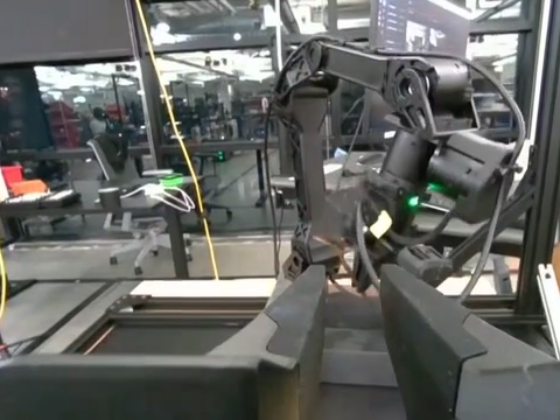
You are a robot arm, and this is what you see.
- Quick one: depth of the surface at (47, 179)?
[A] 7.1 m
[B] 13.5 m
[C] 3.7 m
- C
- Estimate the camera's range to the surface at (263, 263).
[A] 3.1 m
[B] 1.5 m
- A
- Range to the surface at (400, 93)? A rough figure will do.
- 0.4 m.
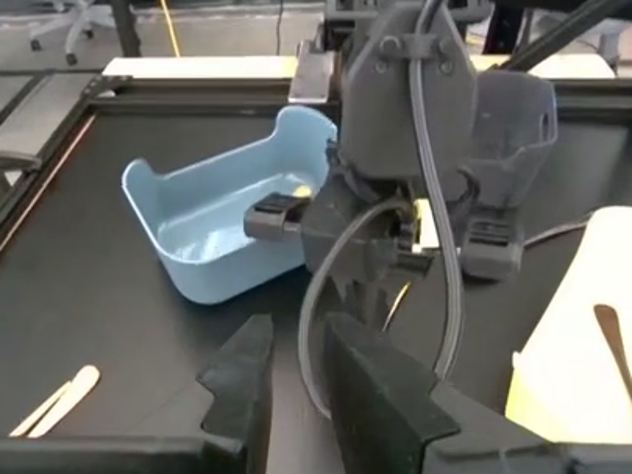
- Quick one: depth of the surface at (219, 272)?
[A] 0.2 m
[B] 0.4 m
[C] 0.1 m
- B
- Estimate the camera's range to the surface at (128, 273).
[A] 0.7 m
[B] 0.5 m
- B
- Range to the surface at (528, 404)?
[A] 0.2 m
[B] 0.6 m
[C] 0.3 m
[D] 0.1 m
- C
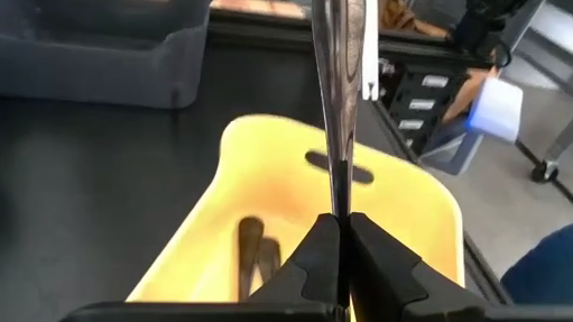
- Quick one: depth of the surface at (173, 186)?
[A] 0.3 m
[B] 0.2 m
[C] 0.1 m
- A
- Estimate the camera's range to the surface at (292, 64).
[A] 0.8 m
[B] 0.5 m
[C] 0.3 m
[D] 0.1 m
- B
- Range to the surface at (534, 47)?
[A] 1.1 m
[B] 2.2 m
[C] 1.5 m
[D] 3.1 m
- B
